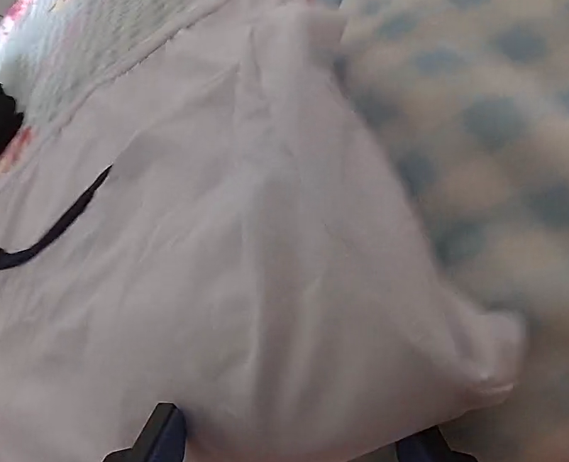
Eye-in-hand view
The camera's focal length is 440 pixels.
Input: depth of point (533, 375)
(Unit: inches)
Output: 3.8
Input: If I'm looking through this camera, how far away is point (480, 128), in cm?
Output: 12.7
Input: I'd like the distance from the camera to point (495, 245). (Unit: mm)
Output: 114
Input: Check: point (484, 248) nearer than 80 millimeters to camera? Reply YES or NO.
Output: NO
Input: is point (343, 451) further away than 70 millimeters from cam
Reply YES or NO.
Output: YES
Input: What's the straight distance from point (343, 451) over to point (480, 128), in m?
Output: 0.105
